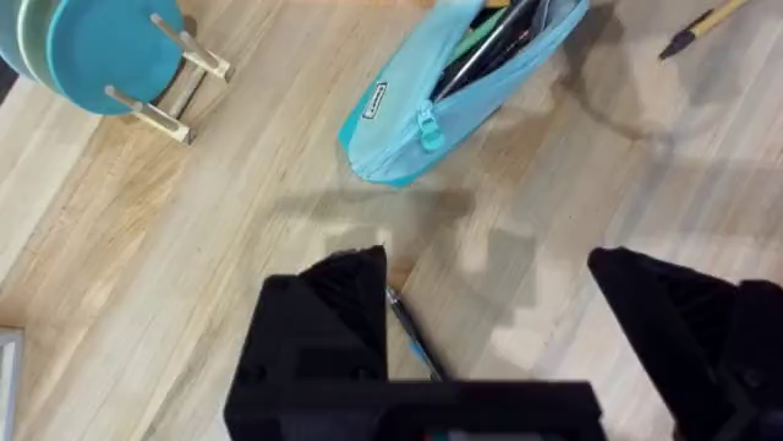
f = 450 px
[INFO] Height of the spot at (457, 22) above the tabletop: 92 mm.
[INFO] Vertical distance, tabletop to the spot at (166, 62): 23 mm.
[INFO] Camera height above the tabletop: 408 mm.
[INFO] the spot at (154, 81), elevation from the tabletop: 22 mm.
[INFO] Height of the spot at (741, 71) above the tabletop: 0 mm.
